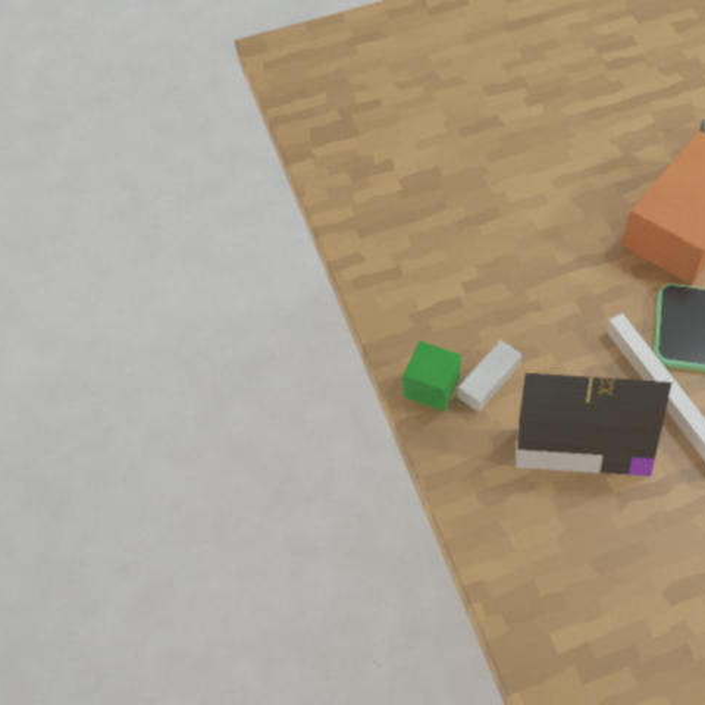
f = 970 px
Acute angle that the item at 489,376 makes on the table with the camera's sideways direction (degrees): 49
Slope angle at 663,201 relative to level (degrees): 0
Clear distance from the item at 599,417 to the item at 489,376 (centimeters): 3.0
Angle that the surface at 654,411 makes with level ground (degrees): 70
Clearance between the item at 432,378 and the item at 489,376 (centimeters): 0.4
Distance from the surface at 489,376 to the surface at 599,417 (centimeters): 9.4
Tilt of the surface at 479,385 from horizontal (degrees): 1
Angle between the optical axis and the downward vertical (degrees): 32
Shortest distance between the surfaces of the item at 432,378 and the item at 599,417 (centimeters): 5.4
